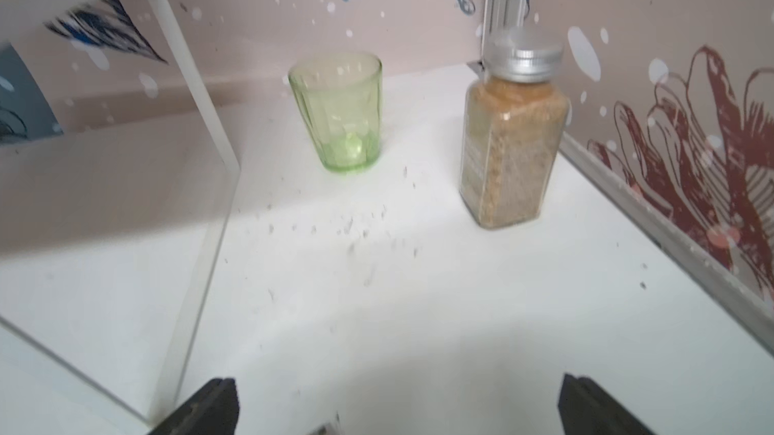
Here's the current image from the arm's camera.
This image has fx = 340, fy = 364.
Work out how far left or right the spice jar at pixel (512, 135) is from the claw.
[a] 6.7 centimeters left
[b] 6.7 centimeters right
b

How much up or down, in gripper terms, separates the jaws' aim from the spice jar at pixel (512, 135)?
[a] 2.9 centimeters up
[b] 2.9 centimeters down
a

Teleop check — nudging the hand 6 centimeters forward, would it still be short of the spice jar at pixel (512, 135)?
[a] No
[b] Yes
b

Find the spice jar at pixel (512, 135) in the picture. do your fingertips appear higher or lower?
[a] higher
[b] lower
b

